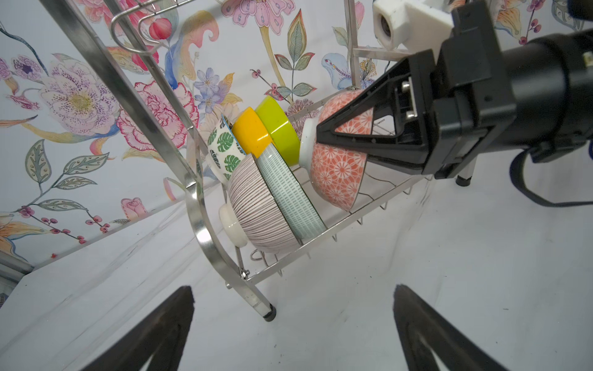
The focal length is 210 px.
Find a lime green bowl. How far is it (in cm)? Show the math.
Position in the image: (279, 126)
Edge pixels: (271, 136), (291, 124)
Apparent size = sqrt((291 - 271)^2 + (136 - 124)^2) = 23 px
True size: about 3.2 cm
Distance from the camera = focal length * true size / apparent size = 210 * 3.2 / 23 = 29.2 cm
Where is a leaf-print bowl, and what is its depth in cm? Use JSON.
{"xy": [227, 153], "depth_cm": 27.1}
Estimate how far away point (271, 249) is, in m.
0.203
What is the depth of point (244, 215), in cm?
19.0
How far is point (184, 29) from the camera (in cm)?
37.0
